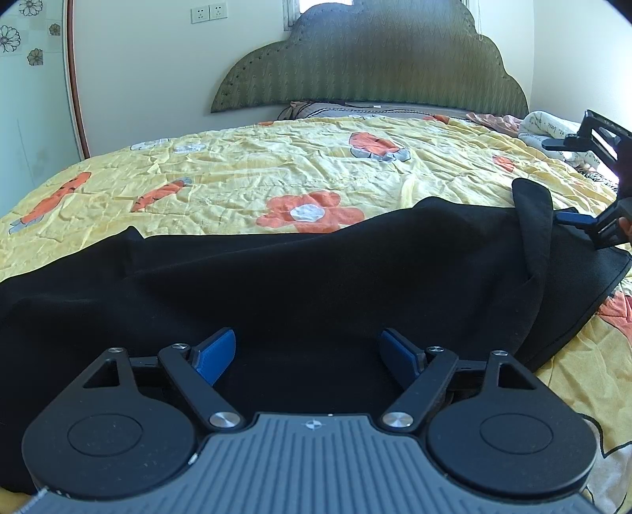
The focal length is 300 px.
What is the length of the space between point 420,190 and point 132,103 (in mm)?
1500

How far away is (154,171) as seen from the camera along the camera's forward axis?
1.400 feet

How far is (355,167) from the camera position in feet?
1.28

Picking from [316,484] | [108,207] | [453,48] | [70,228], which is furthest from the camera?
[453,48]

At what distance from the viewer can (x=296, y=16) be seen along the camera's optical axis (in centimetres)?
107.4

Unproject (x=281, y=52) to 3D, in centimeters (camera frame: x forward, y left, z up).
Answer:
(114.2, 14.8, 101.6)

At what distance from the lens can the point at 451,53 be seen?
125.9 cm

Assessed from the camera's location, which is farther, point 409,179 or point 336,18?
point 336,18

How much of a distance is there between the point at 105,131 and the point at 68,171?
924 mm

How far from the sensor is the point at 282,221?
0.27m

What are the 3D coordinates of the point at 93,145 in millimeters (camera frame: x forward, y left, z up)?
(1168, 1179, 644)

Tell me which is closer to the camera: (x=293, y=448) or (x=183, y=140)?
(x=293, y=448)

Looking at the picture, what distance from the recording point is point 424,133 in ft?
1.97

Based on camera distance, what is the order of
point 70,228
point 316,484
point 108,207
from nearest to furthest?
point 316,484, point 70,228, point 108,207

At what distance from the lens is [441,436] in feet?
0.17

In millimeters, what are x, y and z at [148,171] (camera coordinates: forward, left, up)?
(430, 279, 160)

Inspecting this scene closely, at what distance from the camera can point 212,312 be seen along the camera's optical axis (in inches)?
5.93

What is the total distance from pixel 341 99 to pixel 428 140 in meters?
1.01

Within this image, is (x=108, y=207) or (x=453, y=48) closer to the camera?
(x=108, y=207)

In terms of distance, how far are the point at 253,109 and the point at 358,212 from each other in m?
1.30

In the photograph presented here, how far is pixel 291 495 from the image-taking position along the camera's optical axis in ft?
0.13

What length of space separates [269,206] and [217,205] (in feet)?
0.20

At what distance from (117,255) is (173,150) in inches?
16.45
